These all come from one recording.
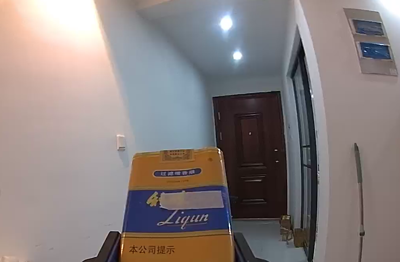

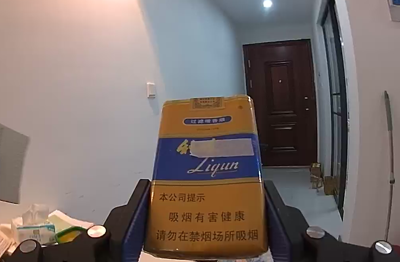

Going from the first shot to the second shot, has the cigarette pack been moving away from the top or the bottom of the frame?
the bottom

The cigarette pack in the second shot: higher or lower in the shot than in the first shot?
higher

